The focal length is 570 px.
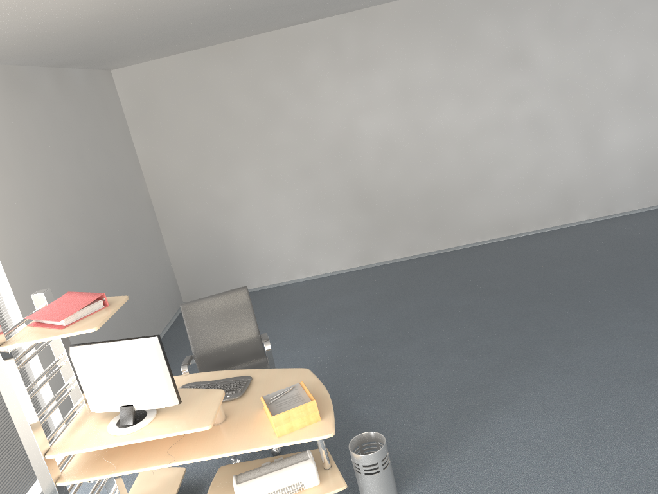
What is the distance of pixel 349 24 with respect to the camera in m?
6.44

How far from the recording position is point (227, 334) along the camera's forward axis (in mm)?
4000

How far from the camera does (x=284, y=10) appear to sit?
5164 millimetres

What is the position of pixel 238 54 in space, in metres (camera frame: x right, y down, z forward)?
(-1.05, -2.21, 6.56)

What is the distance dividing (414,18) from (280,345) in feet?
12.8

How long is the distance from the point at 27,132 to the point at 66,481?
10.1 feet

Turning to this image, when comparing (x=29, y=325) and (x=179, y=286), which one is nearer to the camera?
(x=29, y=325)

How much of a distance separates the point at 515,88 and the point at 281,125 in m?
2.74

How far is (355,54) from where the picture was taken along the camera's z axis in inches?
257

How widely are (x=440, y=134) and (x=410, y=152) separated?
40 cm

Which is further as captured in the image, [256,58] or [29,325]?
[256,58]

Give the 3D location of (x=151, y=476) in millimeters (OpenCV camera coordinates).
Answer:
(-1148, 1484, 3682)

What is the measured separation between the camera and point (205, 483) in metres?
3.72

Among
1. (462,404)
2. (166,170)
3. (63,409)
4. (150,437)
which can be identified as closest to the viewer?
(150,437)

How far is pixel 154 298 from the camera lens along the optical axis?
21.4 feet

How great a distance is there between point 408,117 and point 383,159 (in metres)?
0.57

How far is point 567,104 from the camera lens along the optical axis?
6611 millimetres

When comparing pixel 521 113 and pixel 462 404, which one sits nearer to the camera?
pixel 462 404

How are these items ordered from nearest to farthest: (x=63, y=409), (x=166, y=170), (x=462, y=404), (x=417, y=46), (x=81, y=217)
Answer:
1. (x=462, y=404)
2. (x=63, y=409)
3. (x=81, y=217)
4. (x=417, y=46)
5. (x=166, y=170)

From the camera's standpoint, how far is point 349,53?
21.4 ft

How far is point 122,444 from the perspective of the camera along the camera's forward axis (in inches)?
106

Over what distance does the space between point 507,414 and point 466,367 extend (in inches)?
27.5

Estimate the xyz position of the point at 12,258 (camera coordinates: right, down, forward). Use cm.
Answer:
(-232, 9, 417)
